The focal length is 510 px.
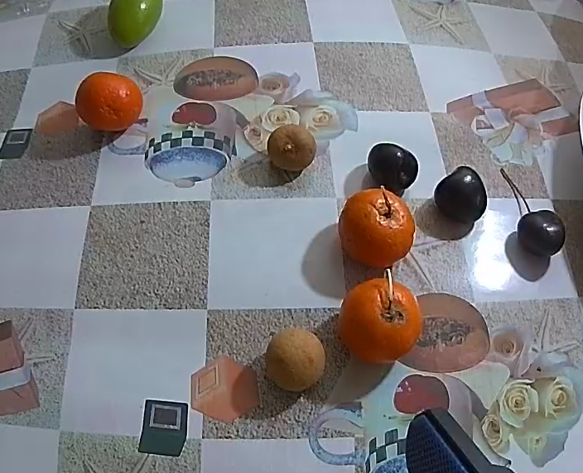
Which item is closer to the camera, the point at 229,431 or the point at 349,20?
the point at 229,431

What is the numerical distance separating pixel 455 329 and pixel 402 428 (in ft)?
0.18

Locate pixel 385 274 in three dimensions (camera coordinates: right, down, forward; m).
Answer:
(0.047, 0.018, 0.250)

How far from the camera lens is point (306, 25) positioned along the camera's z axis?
337 millimetres

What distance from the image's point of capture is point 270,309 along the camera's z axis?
0.24 meters

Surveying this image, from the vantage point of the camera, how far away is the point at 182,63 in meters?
0.32

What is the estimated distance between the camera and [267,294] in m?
0.24

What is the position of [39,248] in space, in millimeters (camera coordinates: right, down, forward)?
(-135, 6, 250)

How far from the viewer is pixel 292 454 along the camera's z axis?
20.6 centimetres

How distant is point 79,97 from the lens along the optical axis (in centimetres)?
26.4

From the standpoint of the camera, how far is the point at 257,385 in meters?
0.22

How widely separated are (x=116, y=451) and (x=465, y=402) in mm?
161

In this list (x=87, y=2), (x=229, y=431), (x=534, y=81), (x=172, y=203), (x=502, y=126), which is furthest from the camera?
(x=87, y=2)

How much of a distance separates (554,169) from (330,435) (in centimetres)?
21.1

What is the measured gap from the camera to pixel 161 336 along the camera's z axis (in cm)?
23.0

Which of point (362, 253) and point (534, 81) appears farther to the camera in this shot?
point (534, 81)

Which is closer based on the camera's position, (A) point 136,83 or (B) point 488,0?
(A) point 136,83

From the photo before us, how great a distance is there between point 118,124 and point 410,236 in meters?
0.17

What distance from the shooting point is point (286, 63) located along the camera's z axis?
0.32 metres

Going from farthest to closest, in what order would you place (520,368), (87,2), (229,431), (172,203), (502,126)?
(87,2)
(502,126)
(172,203)
(520,368)
(229,431)

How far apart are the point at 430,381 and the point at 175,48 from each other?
26.3 centimetres

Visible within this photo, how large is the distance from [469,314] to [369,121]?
127mm

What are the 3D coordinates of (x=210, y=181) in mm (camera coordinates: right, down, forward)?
(-44, -30, 274)
